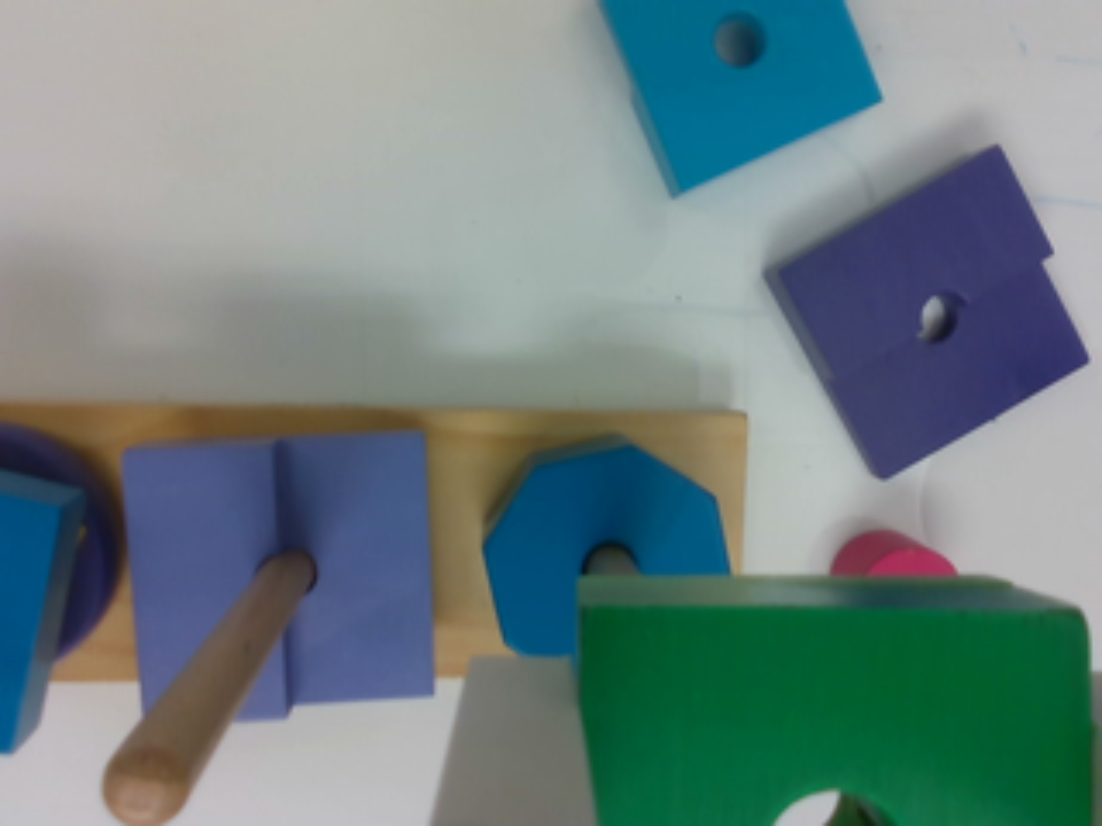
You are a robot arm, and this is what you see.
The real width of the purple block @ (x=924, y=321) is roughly 8.3 centimeters.
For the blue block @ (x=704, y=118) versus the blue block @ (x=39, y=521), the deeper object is the blue block @ (x=704, y=118).
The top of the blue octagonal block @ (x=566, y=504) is 5.1 centimeters above the table.
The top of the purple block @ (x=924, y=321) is 1.7 centimeters above the table.
